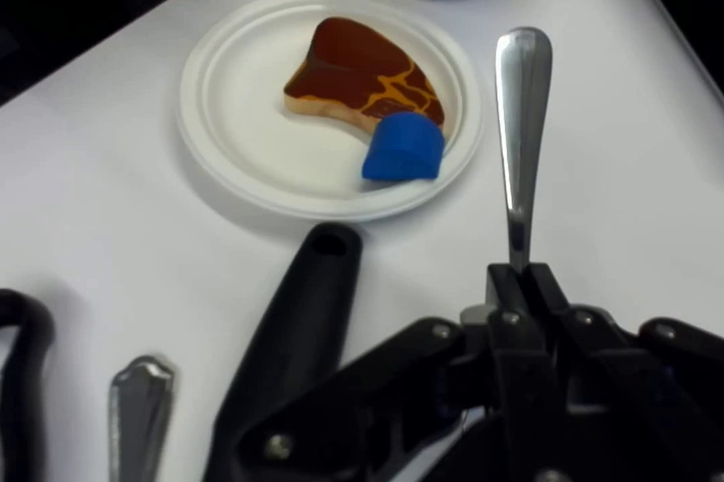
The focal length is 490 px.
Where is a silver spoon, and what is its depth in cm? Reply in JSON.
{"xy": [525, 114], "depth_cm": 16.4}
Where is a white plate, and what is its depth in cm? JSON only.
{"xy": [256, 153], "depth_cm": 24.0}
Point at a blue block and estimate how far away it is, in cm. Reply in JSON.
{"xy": [403, 146], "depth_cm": 22.1}
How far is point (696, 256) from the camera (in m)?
0.25
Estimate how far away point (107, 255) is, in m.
0.21
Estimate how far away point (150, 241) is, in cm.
21.2
